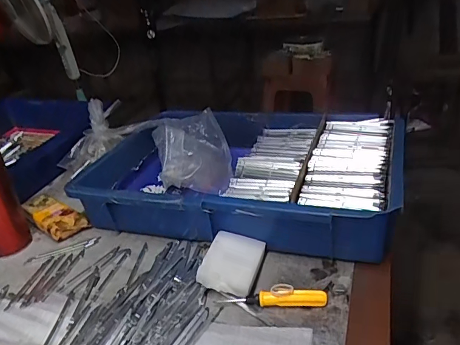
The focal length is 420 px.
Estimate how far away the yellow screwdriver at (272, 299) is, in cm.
44.2
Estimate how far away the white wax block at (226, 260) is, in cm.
48.3
